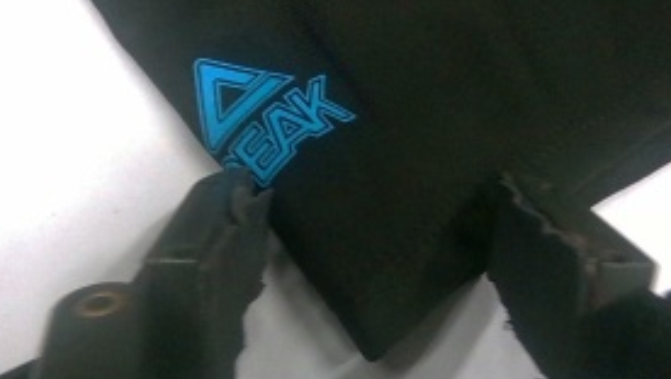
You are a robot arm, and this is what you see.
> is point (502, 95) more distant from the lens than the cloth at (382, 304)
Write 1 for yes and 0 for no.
1
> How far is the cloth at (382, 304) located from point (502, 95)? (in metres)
0.06 metres
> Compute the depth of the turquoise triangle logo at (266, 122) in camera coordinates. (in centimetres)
10 centimetres
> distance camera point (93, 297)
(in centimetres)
7 centimetres
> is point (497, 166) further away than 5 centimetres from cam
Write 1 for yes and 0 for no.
1
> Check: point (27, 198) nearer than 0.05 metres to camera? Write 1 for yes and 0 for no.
0
